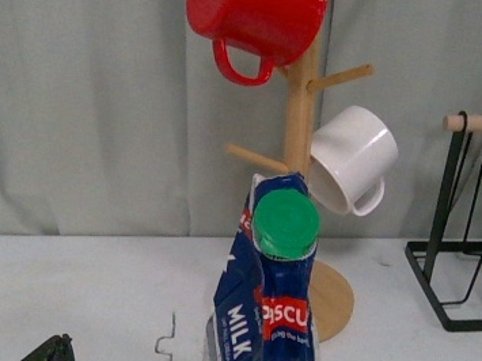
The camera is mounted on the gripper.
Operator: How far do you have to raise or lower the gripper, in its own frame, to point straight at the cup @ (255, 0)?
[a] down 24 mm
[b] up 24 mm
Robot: b
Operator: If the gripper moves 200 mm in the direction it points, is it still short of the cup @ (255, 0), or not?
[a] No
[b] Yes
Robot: b
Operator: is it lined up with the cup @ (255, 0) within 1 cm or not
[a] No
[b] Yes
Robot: a
